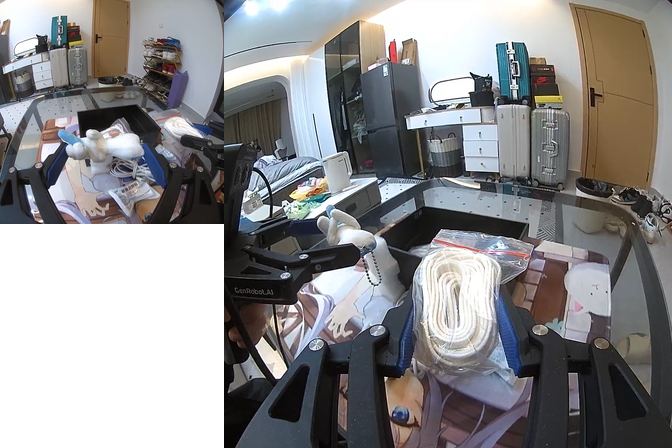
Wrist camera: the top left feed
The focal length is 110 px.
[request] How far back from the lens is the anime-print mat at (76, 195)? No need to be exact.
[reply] Around 15 cm.
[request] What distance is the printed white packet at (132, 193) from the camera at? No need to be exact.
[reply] Around 15 cm.
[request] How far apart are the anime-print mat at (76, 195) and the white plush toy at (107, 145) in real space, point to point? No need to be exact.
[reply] Around 14 cm.
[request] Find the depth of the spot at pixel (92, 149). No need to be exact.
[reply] Around 10 cm.
